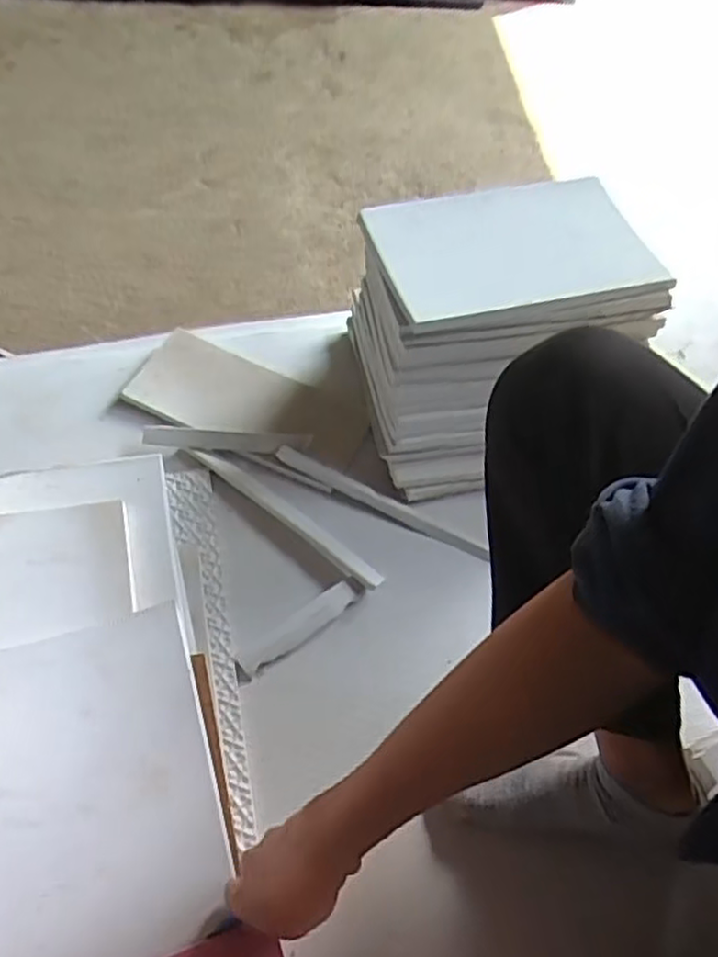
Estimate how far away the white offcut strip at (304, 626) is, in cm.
65.4
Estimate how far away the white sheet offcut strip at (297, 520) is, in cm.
71.3
